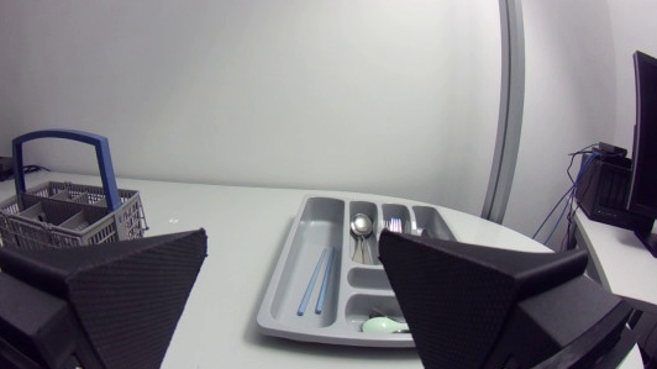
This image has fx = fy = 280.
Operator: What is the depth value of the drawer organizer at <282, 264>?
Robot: 35.1 cm
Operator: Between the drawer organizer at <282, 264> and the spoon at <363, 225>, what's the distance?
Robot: 23.6 cm
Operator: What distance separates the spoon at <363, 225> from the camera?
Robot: 54.8 cm
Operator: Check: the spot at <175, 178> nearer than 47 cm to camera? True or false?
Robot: False
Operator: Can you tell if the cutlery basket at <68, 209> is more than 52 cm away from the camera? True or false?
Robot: False
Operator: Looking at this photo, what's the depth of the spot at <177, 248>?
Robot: 7.5 cm
